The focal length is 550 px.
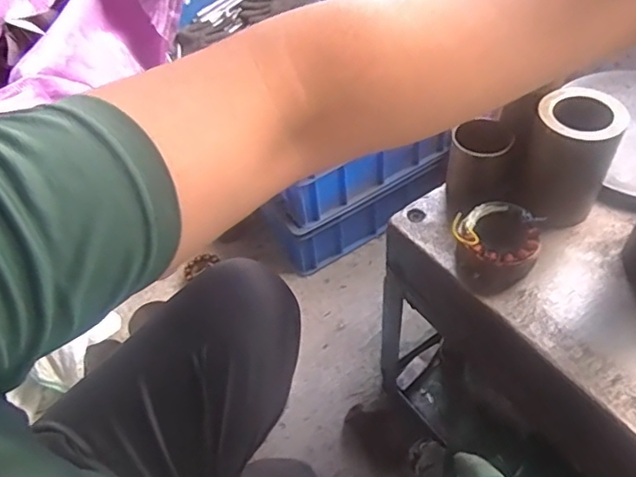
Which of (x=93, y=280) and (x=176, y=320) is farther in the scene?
(x=176, y=320)

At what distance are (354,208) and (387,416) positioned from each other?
1.372 feet

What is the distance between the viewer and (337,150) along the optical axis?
1.071ft

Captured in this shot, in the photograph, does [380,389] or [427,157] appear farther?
[427,157]

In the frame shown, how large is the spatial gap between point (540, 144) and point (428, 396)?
1.835ft

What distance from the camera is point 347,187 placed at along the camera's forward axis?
3.583 feet

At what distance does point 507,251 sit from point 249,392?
0.313 m

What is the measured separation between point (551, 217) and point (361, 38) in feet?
1.493

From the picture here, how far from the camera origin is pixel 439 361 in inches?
41.05

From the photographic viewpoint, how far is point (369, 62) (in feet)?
0.941

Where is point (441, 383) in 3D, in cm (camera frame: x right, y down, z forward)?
(23.1, 27.1, 102.9)

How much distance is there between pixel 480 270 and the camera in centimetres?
61.2

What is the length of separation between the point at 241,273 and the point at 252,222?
0.626m

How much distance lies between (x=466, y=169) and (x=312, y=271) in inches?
22.83

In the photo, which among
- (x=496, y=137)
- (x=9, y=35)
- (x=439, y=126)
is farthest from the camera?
(x=9, y=35)

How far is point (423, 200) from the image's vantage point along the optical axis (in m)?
0.705

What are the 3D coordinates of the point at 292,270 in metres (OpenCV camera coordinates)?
(-0.056, 0.070, 1.194)

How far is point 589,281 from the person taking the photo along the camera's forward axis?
23.93 inches

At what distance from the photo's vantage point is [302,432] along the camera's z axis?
0.980 metres

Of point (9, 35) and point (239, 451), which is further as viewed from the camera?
point (9, 35)

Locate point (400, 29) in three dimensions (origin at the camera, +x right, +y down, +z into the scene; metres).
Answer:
(0.043, -0.108, 0.287)

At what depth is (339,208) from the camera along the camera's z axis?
1114 mm

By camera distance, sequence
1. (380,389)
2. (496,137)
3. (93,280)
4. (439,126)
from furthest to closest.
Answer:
(380,389) > (496,137) > (439,126) > (93,280)
